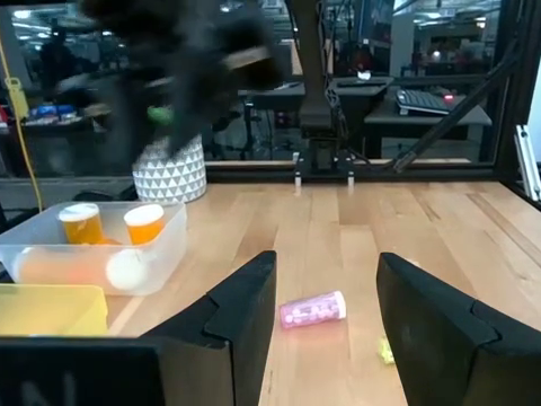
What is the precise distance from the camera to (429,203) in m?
0.62

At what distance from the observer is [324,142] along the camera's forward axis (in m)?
0.74

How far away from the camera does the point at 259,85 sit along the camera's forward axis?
0.932 ft

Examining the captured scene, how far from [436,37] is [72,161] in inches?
130.37

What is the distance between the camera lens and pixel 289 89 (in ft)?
3.99

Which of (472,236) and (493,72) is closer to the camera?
(472,236)

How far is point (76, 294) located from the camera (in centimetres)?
32.4

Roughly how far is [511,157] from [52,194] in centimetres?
326.9

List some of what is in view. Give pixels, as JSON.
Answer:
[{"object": "clear bin", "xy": [89, 244]}]

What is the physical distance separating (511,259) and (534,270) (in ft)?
0.10

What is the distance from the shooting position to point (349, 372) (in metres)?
0.29

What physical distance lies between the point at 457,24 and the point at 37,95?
3.28 m

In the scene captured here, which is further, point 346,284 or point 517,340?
point 346,284

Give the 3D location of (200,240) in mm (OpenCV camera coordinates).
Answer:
(-100, 55, 534)

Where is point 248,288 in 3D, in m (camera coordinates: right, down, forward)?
(-0.005, 0.019, 0.080)

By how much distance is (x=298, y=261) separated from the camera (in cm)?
46.7

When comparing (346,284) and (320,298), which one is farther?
(346,284)

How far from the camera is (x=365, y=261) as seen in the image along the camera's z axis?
45.7 centimetres
